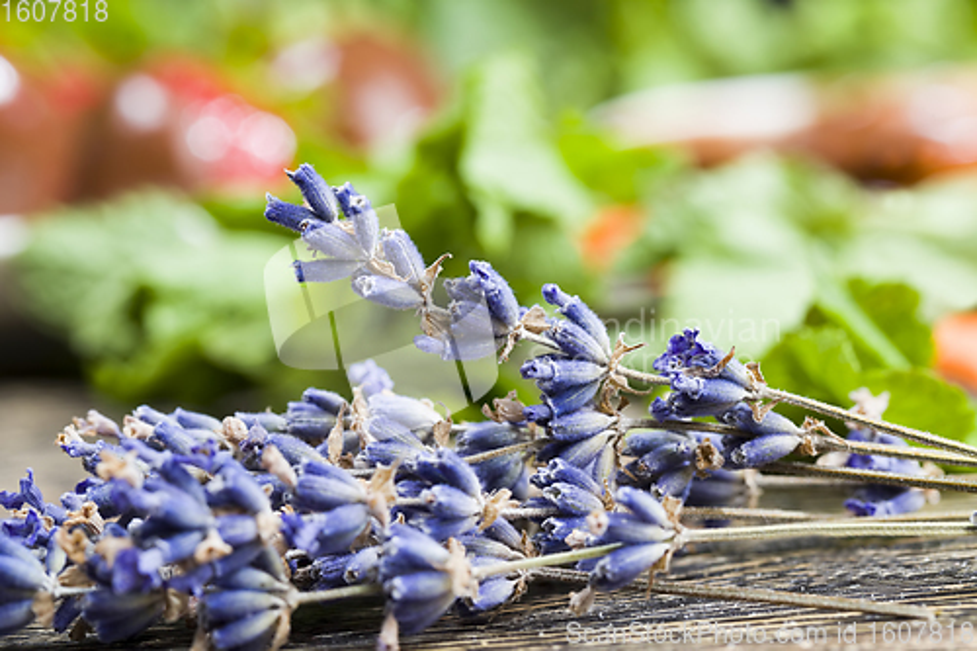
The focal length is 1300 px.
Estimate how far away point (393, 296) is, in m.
0.145
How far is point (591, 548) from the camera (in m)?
0.140
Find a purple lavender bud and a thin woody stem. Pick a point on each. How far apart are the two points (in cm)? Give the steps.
Purple lavender bud: at (165, 505), depth ≈ 12.8 cm
Thin woody stem: at (761, 595), depth ≈ 14.8 cm
Difference across the image ≈ 6.4 cm
Depth difference = 14.8 − 12.8 = 2.0 cm
Distance = √(difference across the image² + depth difference²) = √(6.4² + 2.0²) = 6.7 cm
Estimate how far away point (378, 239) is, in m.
0.147
